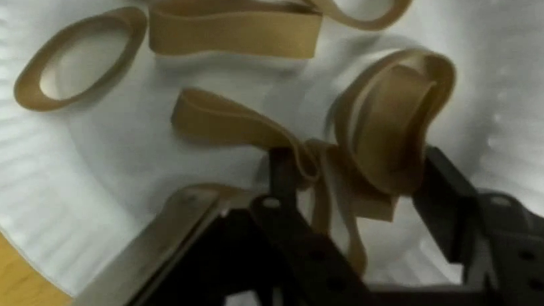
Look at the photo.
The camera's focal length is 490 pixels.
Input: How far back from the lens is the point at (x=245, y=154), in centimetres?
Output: It's about 17.8 cm away.
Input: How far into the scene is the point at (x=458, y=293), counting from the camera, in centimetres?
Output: 9.2 cm or so.
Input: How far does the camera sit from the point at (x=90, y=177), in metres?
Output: About 0.196 m from the camera.
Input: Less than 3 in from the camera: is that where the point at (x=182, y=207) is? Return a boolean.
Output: False
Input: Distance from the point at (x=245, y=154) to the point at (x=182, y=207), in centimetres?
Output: My estimate is 5.7 cm.
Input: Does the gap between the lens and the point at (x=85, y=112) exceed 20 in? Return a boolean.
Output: False
